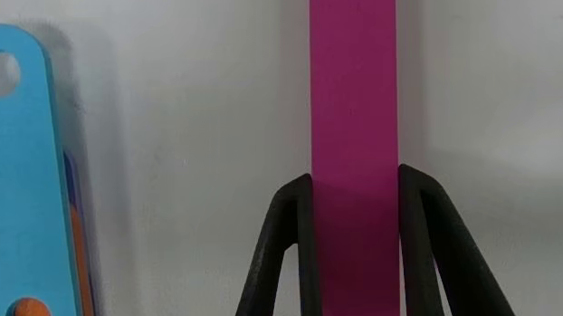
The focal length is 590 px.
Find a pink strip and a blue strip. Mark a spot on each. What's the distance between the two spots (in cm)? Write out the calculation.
Pink strip: at (354, 91), depth ≈ 12.0 cm
Blue strip: at (15, 264), depth ≈ 12.0 cm
Gap across the image ≈ 7.8 cm
Depth gap = 12.0 - 12.0 = 0.0 cm
Total distance = sqrt(gap across the image^2 + depth gap^2) = sqrt(7.8^2 + 0.0^2) = 7.8 cm
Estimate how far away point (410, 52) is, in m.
0.130
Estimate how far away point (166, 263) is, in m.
0.132
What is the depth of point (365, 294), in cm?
12.3
